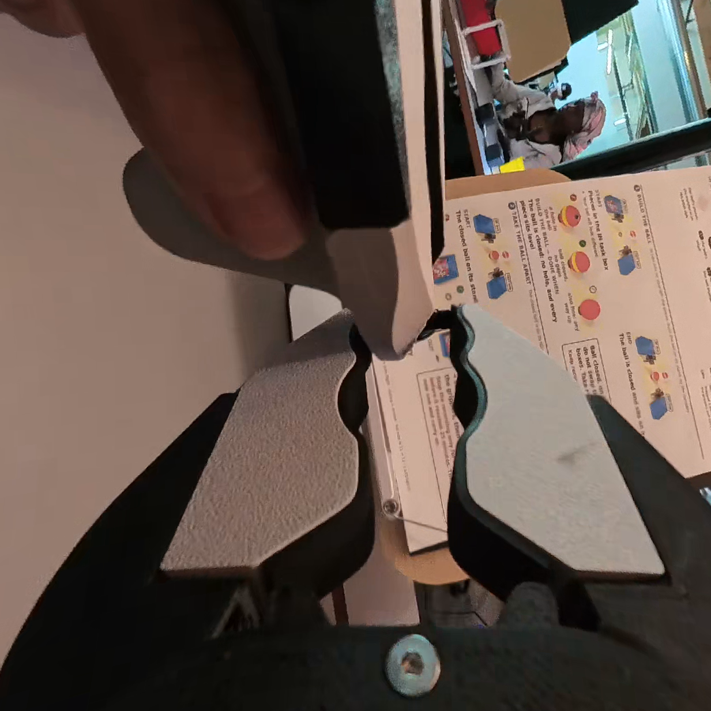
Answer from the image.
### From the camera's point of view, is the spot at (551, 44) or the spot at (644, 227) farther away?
spot at (551, 44)

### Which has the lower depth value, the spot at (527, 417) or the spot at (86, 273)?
spot at (527, 417)

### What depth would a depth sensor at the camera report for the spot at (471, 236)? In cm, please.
39.2

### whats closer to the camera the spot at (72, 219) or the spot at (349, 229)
spot at (349, 229)

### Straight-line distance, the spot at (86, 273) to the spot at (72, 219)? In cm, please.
3.4

